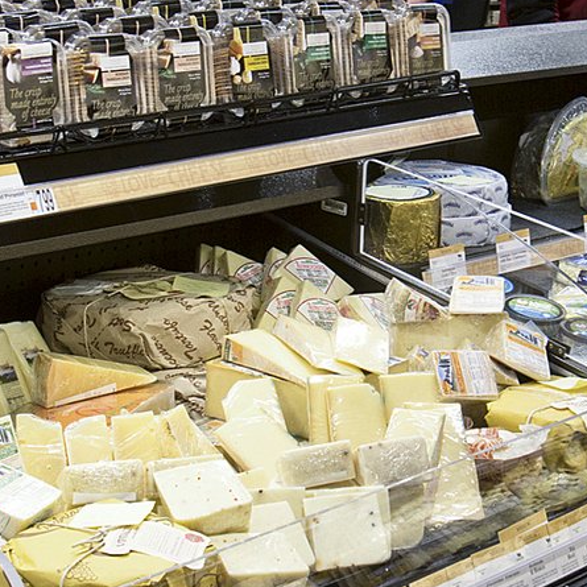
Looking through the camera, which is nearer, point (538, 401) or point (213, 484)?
point (213, 484)

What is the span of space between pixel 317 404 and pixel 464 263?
0.62m

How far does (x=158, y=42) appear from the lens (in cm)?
208

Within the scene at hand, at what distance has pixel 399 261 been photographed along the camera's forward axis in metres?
2.65

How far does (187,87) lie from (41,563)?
658 millimetres

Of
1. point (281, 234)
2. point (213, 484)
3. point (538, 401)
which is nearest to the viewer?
point (213, 484)

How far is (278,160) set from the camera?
2200mm

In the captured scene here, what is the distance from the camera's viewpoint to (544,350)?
247 centimetres

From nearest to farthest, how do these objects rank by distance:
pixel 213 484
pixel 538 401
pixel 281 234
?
pixel 213 484 → pixel 538 401 → pixel 281 234

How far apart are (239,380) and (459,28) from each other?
4.56 m

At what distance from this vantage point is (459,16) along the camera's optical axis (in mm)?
6258

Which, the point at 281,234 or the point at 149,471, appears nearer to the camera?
the point at 149,471

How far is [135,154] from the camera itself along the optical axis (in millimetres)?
2049

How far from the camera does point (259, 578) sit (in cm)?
176

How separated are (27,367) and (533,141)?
139cm

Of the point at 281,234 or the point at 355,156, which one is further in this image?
the point at 281,234

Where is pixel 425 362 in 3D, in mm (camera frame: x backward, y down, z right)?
(-2312, 99, 191)

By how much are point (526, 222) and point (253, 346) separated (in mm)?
732

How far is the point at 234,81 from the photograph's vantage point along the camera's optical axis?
216 centimetres

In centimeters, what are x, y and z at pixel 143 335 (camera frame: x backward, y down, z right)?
(-234, 6, -22)

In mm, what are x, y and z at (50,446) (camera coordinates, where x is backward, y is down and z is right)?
(-2046, 188, -300)

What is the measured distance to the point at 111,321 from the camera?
2.34 meters

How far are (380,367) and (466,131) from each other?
1.41ft
